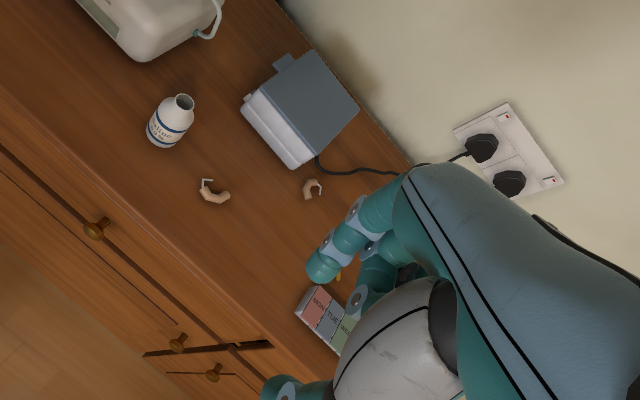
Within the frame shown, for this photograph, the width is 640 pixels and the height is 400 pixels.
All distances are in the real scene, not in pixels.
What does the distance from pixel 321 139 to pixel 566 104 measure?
380 mm

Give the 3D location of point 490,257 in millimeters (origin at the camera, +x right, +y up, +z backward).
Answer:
(37, -12, -89)

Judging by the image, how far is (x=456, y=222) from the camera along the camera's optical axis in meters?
0.104

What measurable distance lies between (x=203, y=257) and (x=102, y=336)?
2.797 feet

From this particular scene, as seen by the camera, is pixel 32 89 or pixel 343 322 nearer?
pixel 32 89

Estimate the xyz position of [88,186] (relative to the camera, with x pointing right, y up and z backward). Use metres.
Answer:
(-0.283, 0.016, -0.500)

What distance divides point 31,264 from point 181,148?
68.0 cm

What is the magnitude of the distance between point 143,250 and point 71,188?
12.0cm

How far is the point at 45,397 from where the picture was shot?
1026 millimetres

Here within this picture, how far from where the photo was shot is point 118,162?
0.470 m

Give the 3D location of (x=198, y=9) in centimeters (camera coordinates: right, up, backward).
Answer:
(-15.1, 23.7, -50.9)

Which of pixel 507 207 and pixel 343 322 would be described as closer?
pixel 507 207

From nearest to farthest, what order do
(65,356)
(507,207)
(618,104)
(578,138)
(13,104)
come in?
(507,207), (13,104), (618,104), (578,138), (65,356)

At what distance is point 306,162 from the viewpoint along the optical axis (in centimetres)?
64.4

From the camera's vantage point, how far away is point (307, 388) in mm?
138

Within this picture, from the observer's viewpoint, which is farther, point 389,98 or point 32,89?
point 389,98

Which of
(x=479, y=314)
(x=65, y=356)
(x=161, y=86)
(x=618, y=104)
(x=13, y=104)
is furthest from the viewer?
(x=65, y=356)

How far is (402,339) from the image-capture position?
95mm

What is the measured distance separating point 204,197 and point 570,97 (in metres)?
0.551

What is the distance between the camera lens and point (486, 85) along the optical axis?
66.1 cm

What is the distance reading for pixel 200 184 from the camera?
523 mm

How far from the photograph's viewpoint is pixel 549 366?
6.8cm

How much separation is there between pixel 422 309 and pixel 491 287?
18 millimetres
